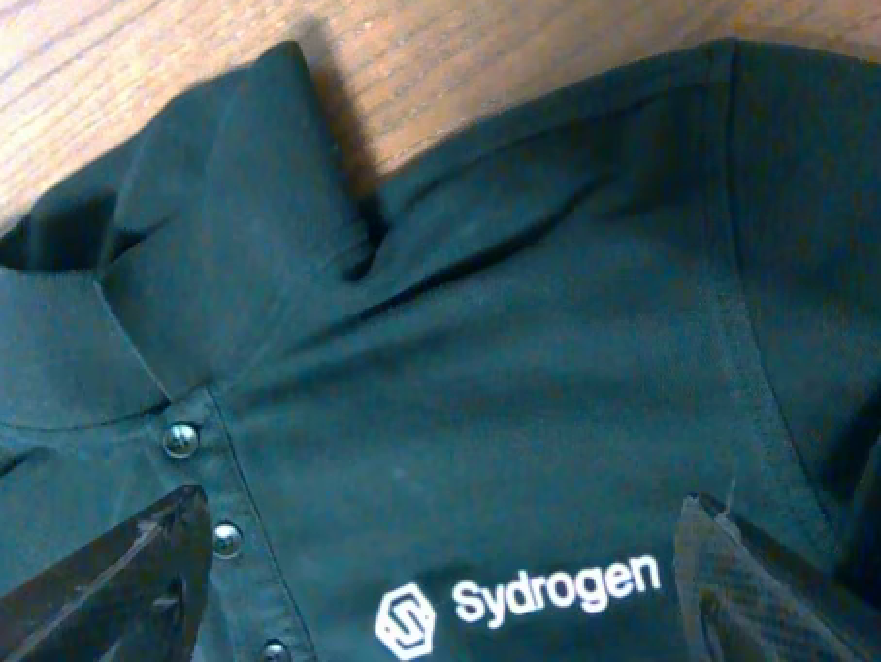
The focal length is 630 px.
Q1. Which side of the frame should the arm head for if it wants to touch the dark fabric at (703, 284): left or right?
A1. right

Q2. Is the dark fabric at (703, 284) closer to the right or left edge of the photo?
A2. right

